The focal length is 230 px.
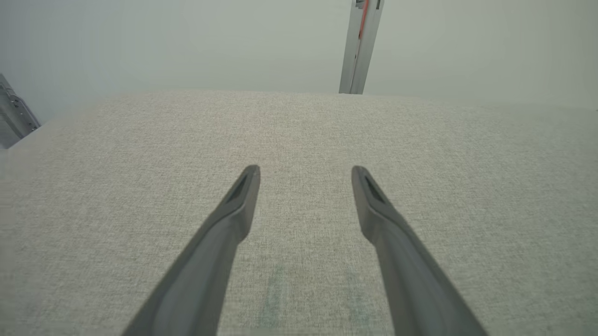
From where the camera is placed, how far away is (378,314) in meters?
0.136

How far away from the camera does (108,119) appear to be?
29.2cm

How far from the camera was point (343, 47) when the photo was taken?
2.001 feet

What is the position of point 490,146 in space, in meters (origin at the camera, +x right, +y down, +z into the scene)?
(0.227, -0.014, 0.270)

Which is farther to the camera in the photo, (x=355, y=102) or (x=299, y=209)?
(x=355, y=102)

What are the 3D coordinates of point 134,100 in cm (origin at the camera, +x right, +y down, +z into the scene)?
(-25.9, -9.0, 34.5)

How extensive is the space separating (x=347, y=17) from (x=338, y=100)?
0.333m

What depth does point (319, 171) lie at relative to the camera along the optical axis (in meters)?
0.222

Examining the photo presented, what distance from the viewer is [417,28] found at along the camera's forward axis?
1.924 ft

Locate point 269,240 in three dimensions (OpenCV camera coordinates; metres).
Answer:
(-0.023, 0.060, 0.167)

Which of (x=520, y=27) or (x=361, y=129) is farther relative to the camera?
(x=520, y=27)

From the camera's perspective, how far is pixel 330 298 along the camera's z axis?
5.54 inches

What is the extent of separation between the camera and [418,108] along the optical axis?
0.351m

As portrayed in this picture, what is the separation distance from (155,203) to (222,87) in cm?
53.3

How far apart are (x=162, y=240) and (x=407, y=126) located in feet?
0.955

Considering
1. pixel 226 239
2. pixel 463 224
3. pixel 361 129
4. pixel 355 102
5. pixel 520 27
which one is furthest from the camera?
pixel 520 27

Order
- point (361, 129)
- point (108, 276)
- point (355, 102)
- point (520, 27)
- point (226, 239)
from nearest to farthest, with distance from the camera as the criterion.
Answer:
point (226, 239) < point (108, 276) < point (361, 129) < point (355, 102) < point (520, 27)

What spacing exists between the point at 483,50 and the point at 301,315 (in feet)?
2.645

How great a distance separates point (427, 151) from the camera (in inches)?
10.04

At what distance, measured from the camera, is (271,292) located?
0.463 ft

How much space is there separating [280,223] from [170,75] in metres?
0.624

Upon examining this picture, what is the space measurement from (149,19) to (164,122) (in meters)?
0.427

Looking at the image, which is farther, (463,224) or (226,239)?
(463,224)
